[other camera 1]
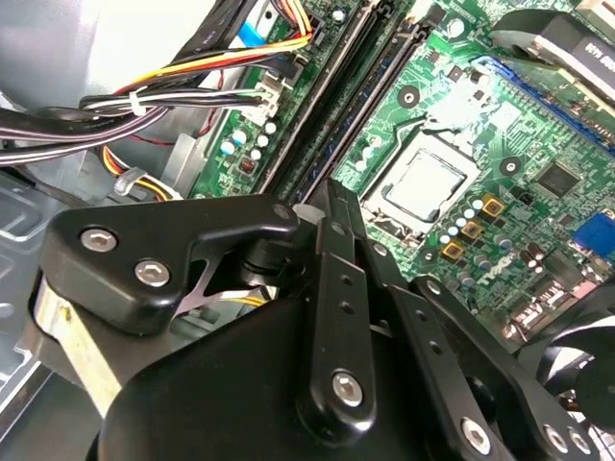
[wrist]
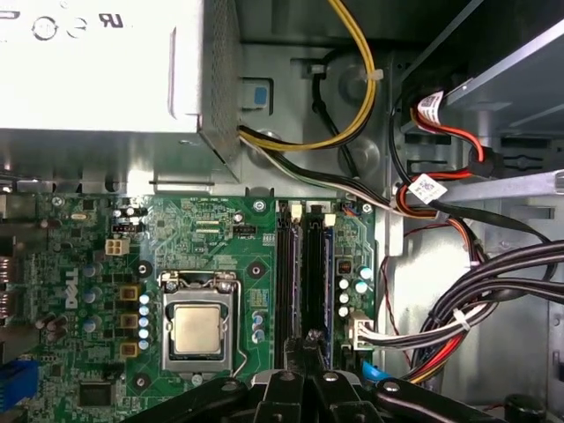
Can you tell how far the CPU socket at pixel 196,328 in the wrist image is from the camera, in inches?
Estimated at 8.9 inches.

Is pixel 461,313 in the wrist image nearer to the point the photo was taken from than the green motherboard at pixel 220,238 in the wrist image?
yep

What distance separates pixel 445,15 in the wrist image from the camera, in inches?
Pixel 445,15 in the wrist image sits about 7.8 inches away.

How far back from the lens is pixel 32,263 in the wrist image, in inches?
I'd say 9.0 inches.

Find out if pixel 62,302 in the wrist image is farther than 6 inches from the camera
yep

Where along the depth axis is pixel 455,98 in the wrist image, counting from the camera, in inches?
6.9 inches.

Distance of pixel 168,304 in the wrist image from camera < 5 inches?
nope

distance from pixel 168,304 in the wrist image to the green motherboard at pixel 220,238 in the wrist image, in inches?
2.1 inches

